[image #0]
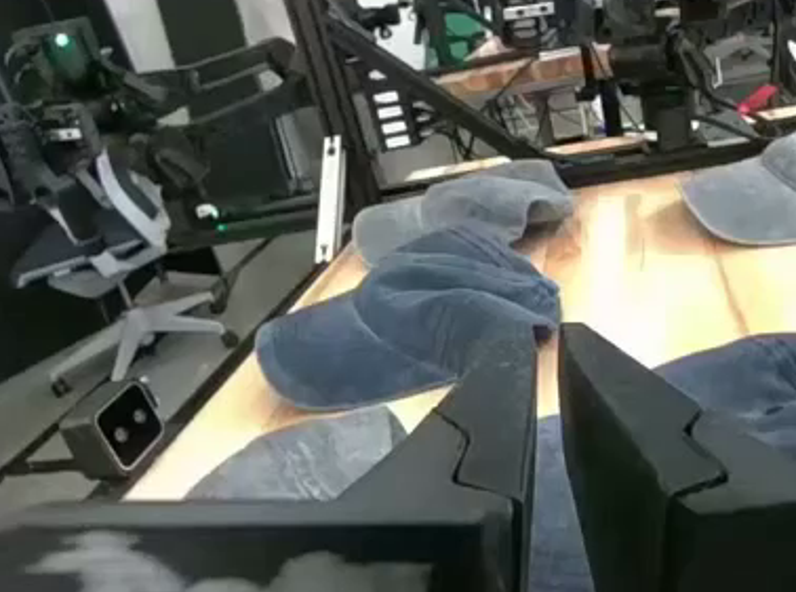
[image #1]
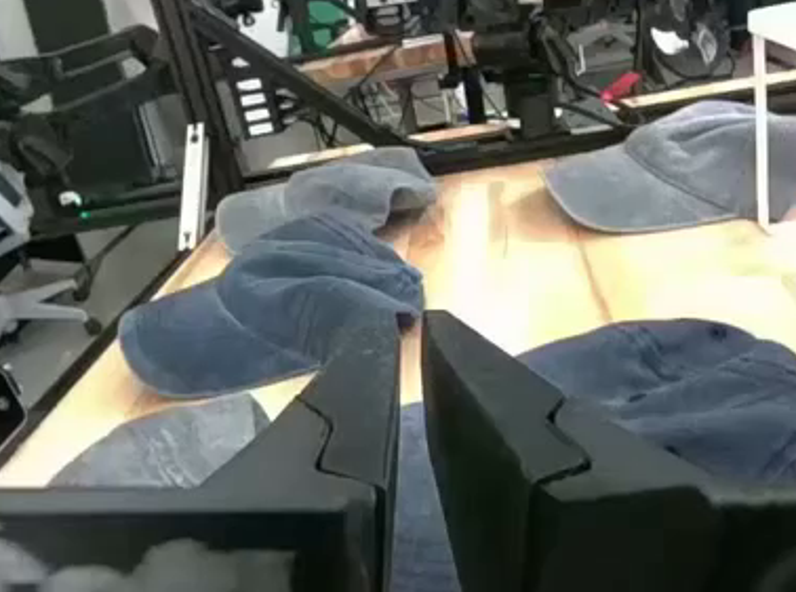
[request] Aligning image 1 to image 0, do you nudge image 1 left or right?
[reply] right
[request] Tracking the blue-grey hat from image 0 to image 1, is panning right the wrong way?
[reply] yes
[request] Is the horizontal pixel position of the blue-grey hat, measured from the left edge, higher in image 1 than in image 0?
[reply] no
